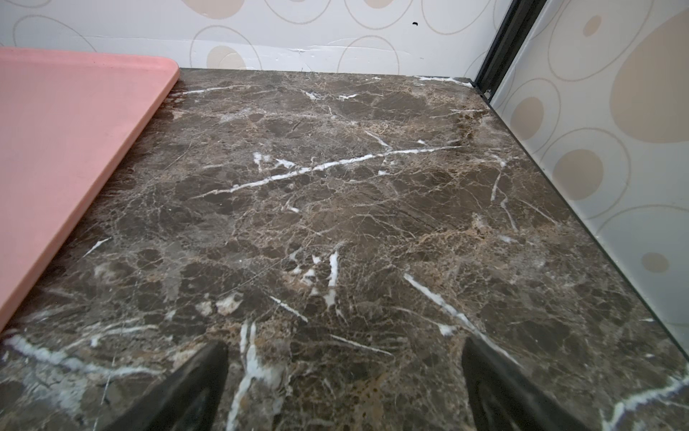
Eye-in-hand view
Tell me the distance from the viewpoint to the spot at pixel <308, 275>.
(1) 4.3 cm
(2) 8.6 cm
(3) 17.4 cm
3
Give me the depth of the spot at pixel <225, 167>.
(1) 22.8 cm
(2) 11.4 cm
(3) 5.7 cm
1
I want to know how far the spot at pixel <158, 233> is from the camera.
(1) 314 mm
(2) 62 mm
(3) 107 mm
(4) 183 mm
4
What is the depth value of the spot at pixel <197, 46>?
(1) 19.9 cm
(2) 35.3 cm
2
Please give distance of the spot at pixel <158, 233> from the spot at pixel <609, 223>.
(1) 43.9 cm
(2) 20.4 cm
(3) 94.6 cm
1
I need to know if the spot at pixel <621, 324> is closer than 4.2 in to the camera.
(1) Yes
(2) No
2
